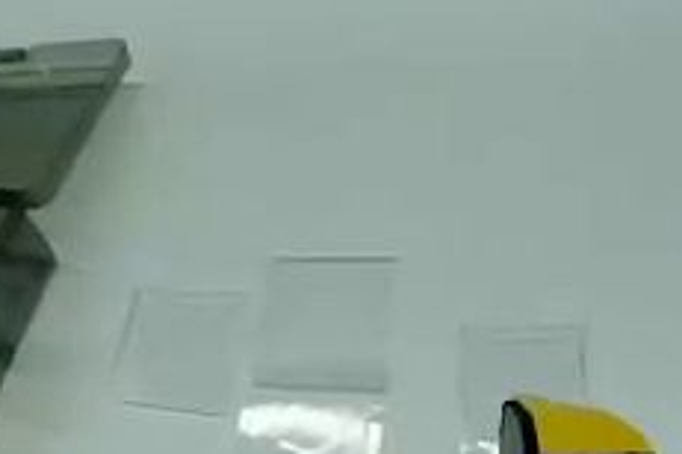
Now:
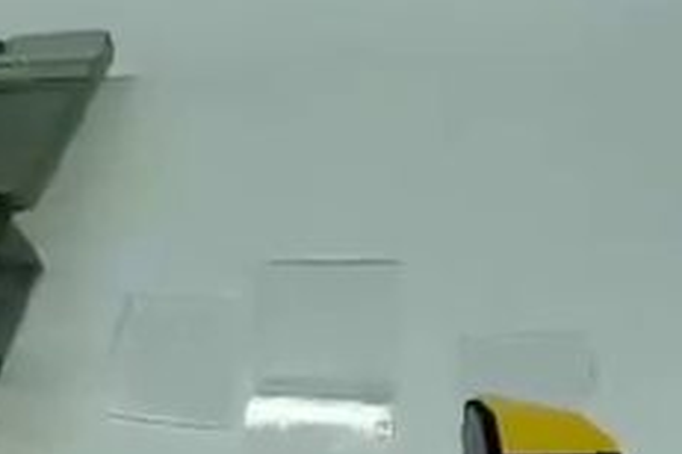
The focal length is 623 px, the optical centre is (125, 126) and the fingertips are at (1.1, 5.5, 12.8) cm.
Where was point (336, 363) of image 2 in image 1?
[337, 355]
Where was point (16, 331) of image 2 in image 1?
[29, 321]
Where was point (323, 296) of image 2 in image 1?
[326, 291]
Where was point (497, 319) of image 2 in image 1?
[497, 314]
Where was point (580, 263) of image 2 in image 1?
[578, 260]
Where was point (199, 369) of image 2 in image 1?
[205, 360]
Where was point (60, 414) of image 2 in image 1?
[71, 400]
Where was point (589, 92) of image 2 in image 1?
[590, 97]
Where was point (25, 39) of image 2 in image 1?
[44, 48]
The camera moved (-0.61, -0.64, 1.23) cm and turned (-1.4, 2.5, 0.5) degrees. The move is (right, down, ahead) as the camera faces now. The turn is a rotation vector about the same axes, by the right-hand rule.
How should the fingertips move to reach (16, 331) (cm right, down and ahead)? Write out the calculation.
Same point in image 1: (29, 321)
Lens distortion: small
Corrected for the turn = (29, 321) rotated by (1.4, -2.5, -0.5) degrees = (3, 307)
Parallax in y = 307 − 331 = -24 px
Pixels from centre = 307 − 126 = 181 px
Depth = (focal length × move down − pixels from centre × move ahead) / parallax = (623 × (-0.64) − 181 × 1.23) / (-24) = (-398.72 − 222.63) / (-24) = -621.35 / (-24) = 25.9 cm
Right of the camera ≈ -4.8 cm
Down from the camera ≈ 9.0 cm
From the fingertips = (right, down, depth) − fingertips = (-4.8, 9.0, 25.9) − (1.1, 5.5, 12.8) = (-5.9, 3.5, 13.1) cm
Would closing now pinch that exact spot? no
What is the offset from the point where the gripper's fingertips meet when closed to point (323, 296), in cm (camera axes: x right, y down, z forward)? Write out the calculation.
Same point in image 1: (326, 291)
Lens distortion: noticeable, but triangulation still works here
Corrected for the turn = (326, 291) rotated by (1.4, -2.5, -0.5) degrees = (297, 271)
Parallax in x = 297 − 323 = -26 px
Pixels from centre = 297 − 125 = 172 px
Depth = (focal length × move right − pixels from centre × move ahead) / parallax = (623 × (-0.61) − 172 × 1.23) / (-26) = (-380.03 − 211.56) / (-26) = -591.59 / (-26) = 22.8 cm
Right of the camera ≈ 7.7 cm
Down from the camera ≈ 6.6 cm
From the fingertips = (right, down, depth) − fingertips = (7.7, 6.6, 22.8) − (1.1, 5.5, 12.8) = (6.6, 1.1, 10.0) cm
Would closing now pinch that exact spot? no
